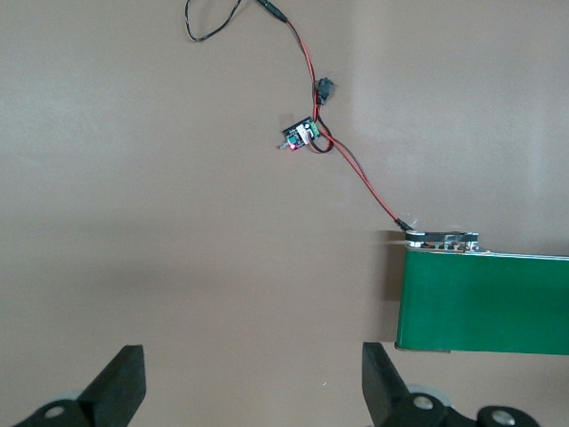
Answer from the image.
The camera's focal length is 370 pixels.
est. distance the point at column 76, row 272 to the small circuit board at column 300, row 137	41.8 centimetres.
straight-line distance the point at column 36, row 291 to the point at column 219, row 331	30.2 centimetres.
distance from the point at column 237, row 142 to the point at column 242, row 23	17.8 centimetres.
